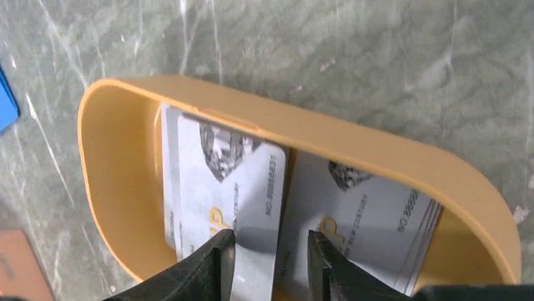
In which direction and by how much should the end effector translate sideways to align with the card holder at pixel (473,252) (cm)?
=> 7.0 cm to the right.
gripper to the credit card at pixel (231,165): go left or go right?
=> Left.
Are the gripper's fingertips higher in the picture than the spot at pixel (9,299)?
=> Yes.
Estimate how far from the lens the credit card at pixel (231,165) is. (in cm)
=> 13.9 cm.
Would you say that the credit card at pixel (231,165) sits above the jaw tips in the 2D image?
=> Yes.
